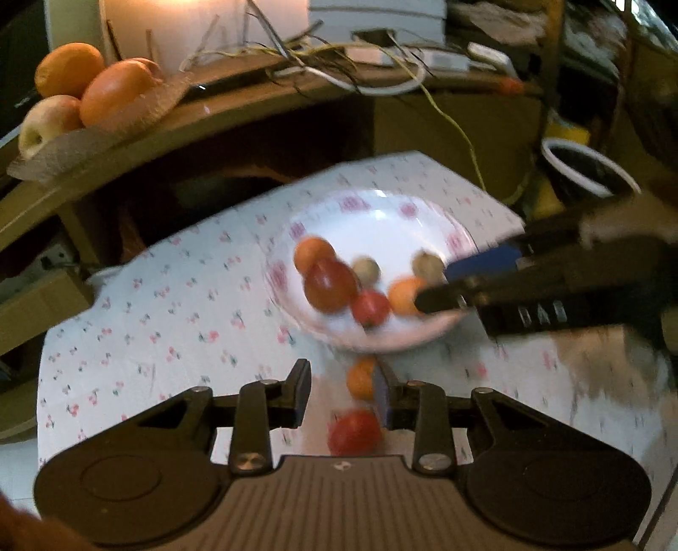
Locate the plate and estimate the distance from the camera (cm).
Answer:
(381,221), 31.4 cm

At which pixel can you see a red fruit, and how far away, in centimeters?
[354,432], 17.5 centimeters

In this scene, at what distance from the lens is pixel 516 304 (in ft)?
0.382

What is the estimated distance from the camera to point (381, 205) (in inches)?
12.32

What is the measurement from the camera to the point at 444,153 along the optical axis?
0.463 meters

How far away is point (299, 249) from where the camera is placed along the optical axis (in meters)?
0.257

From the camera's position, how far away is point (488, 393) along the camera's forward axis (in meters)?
0.094

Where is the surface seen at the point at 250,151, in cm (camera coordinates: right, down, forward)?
(-12.2, -19.2, 38.6)

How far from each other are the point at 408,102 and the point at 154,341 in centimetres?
42.8

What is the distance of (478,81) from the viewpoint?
0.411m

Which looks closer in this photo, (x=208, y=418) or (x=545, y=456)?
(x=545, y=456)

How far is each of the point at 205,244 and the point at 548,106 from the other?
754 mm

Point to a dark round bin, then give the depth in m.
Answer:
[589,169], 0.556 m

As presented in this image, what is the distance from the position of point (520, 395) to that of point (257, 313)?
8.80 inches

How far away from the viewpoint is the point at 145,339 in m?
0.247

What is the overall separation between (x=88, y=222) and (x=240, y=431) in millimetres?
354

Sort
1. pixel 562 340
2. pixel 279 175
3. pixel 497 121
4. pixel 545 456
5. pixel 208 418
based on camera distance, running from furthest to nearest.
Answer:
pixel 497 121 → pixel 279 175 → pixel 562 340 → pixel 208 418 → pixel 545 456

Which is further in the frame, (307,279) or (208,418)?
(307,279)

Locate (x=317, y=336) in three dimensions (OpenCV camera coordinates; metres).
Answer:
(-0.016, 0.029, 0.212)

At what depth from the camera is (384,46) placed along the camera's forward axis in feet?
1.420
